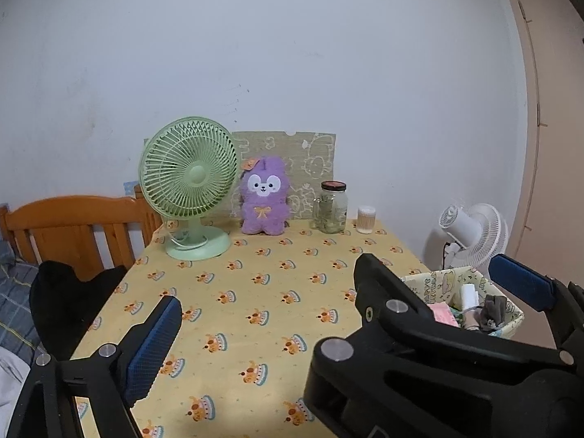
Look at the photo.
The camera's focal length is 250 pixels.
Operator: Towing the green desk fan and the purple plush bunny away from the lens together, is the purple plush bunny the trailing one?
Robot: No.
Operator: If the green desk fan swapped spots with whatever lies at the centre of the frame, would the green desk fan head right or left?
Robot: Right.
Operator: Suppose the lens faces north horizontally: is the green desk fan more to the west or east of the image centre?
Robot: West.
